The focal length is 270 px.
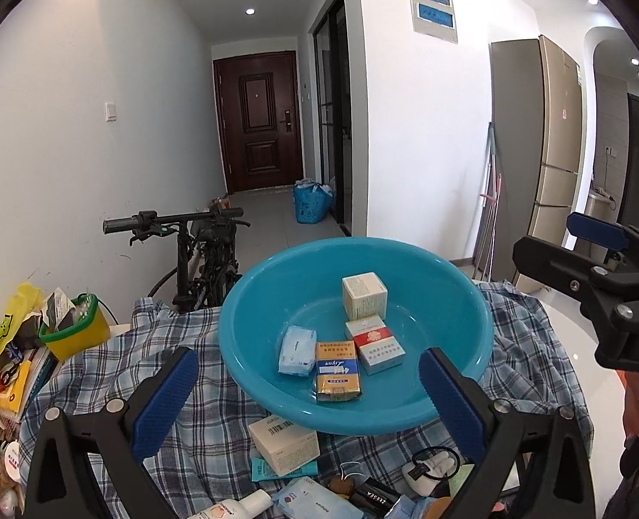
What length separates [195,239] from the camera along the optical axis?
71.6cm

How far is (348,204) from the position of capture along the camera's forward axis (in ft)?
8.254

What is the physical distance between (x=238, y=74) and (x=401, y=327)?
13.464 ft

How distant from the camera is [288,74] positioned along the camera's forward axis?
3.203m

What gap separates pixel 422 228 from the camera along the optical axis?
5.567ft

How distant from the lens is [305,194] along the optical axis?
2638 mm

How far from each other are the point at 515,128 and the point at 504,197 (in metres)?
0.493

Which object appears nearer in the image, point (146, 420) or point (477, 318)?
point (146, 420)

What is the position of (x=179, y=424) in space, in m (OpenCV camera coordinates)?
(-0.173, 0.202, 0.247)

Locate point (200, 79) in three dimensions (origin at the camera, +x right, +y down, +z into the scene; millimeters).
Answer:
(-1338, -2106, 2311)

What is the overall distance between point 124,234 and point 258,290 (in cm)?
102.5

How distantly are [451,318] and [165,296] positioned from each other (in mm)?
1531

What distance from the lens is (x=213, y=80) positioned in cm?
297.7

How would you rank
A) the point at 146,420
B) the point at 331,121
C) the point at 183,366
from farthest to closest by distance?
the point at 331,121 > the point at 183,366 > the point at 146,420

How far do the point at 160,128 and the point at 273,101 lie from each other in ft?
8.191

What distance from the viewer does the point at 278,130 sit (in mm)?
3624

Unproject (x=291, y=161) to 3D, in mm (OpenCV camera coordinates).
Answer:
(-417, -1528, 3905)

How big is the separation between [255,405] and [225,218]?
0.636m

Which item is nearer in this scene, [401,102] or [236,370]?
[236,370]

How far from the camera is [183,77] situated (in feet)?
5.740

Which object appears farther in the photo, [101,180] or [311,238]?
[311,238]

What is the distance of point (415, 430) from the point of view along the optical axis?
0.814 feet

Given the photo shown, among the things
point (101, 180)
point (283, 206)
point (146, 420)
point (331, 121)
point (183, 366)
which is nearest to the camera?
point (146, 420)
